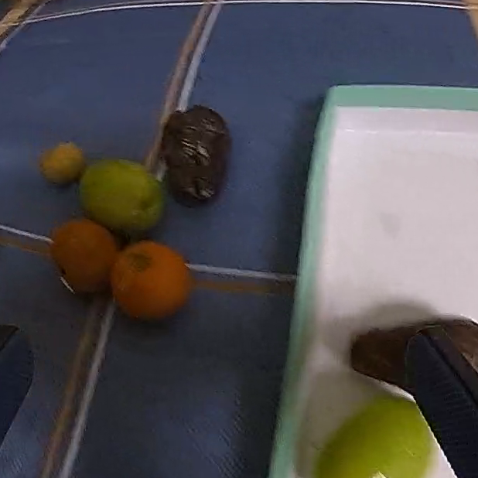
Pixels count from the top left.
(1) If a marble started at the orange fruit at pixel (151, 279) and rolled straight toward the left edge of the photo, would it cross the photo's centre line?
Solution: no
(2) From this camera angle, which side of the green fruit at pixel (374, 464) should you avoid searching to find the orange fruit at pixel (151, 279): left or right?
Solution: right
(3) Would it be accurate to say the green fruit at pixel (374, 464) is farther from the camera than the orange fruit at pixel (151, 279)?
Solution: no
